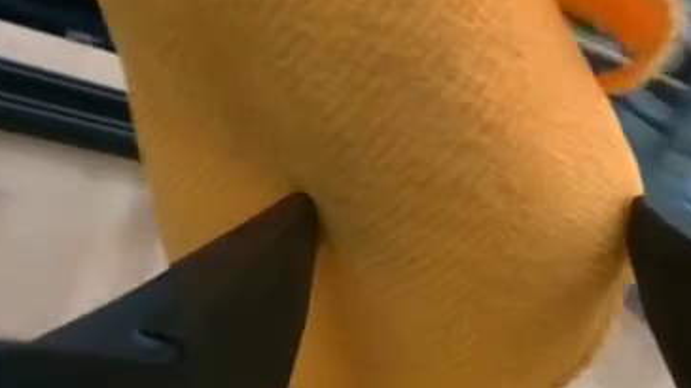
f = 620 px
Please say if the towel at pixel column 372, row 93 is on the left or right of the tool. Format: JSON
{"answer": "left"}
